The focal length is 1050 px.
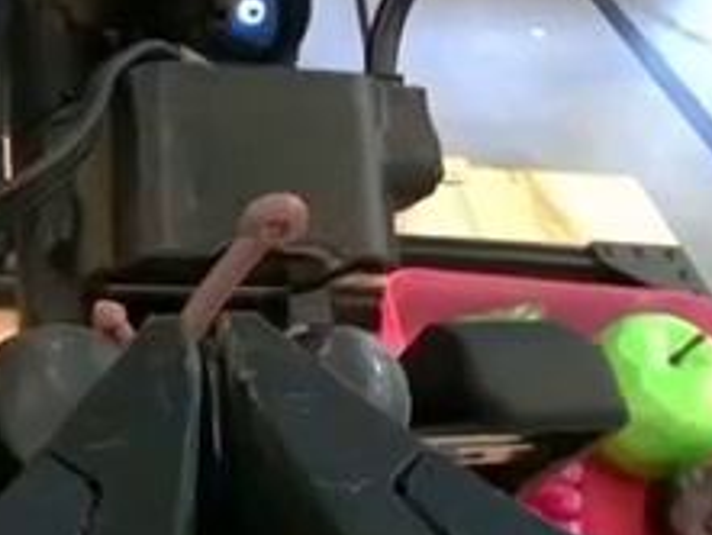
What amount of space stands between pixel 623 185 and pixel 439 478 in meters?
0.784

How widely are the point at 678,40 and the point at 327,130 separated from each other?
10.811 feet

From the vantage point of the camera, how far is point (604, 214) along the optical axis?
792mm

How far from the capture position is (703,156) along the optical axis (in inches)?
107.51

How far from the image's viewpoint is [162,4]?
21.0 cm

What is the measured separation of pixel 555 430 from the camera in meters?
0.219

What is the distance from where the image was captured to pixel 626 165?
103.06 inches

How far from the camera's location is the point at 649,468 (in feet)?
1.843

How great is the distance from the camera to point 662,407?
55.5 cm

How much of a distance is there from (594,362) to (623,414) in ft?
0.038

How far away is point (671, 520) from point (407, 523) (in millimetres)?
491

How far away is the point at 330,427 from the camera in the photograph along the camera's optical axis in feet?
0.269

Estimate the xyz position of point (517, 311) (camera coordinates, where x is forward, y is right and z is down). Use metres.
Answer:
(0.605, 0.083, 0.022)

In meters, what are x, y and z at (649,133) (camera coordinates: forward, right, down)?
(2.774, 0.697, -0.336)

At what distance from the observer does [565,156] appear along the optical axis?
260.8 centimetres

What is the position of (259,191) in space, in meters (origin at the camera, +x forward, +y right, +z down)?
(0.168, -0.016, -0.012)

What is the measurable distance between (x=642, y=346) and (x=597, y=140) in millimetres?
2191
